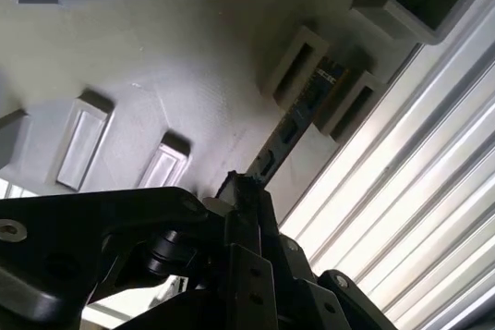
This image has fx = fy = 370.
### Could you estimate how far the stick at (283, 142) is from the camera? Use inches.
6.1 in

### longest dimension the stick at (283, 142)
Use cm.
5.6 cm

